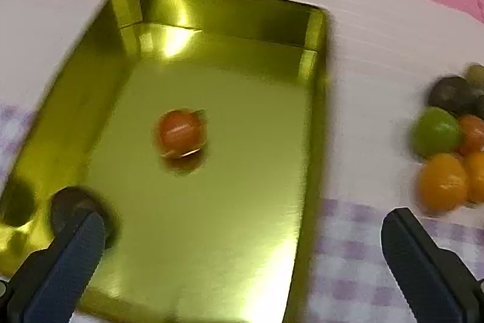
- Against the dark wrinkled fruit at (450, 93), is the small red tomato at (180, 133) positioned right or left in this shot?
= left
- Is the small red tomato at (180, 133) less than 8 cm wide from edge to edge? (Y/N)
= Y
